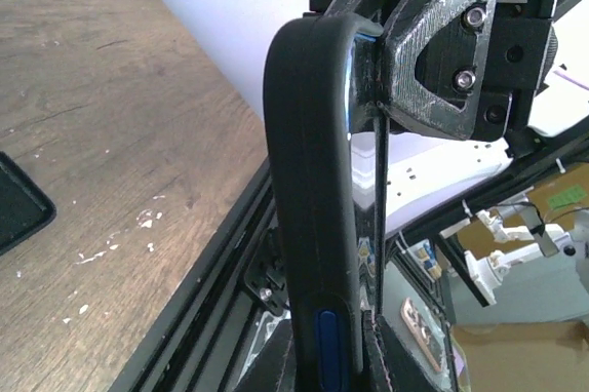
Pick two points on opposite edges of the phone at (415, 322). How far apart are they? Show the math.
Actual size ≈ 13.9 cm
Edge pixels: (403, 302), (438, 359)
Size in the image = √((438 − 403)² + (359 − 302)²) = 67 px
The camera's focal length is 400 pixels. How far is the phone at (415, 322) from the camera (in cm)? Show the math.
Distance = focal length × actual size / size in the image = 400 × 13.9 / 67 = 83.0 cm
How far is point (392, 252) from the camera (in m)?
0.891
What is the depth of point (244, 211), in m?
0.553
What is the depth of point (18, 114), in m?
0.352
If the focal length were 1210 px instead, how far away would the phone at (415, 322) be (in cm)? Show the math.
Distance = focal length × actual size / size in the image = 1210 × 13.9 / 67 = 251.0 cm
